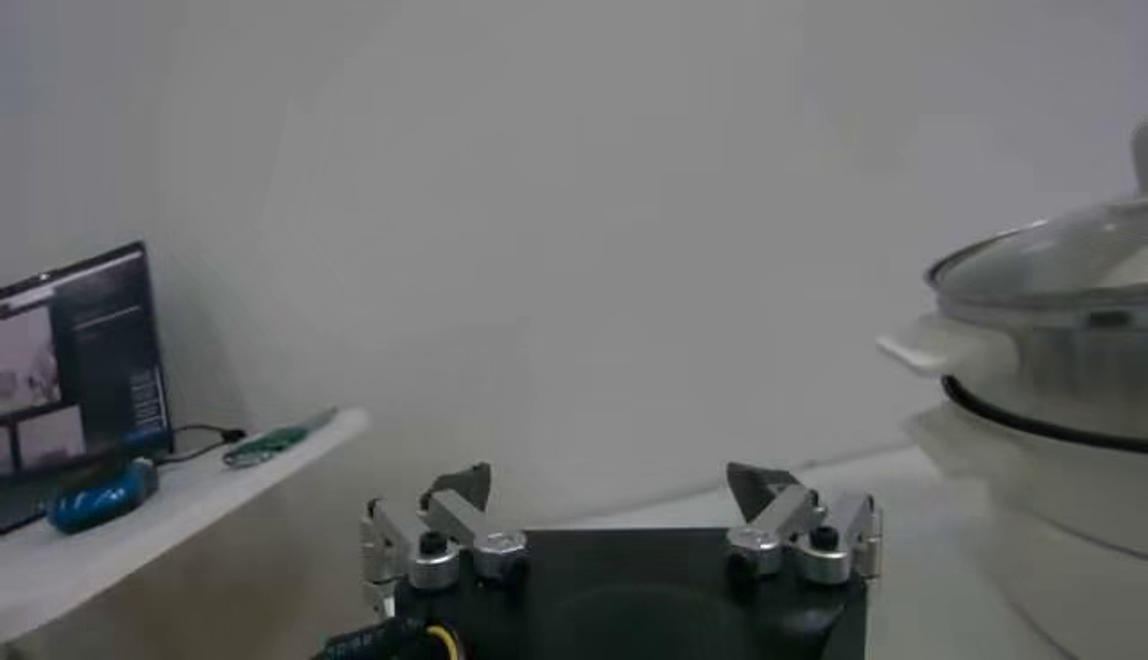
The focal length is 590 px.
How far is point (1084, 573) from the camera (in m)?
0.293
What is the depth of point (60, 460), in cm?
68.8
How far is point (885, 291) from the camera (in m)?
0.614
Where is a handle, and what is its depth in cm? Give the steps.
Pixel: (942, 347)
Edge pixels: (886, 333), (1016, 369)
Apparent size = √((1016 − 886)² + (369 − 333)²) = 135 px
Actual size ≈ 7.6 cm
Distance from the camera = focal length × actual size ÷ apparent size = 590 × 7.6 ÷ 135 = 33.2 cm
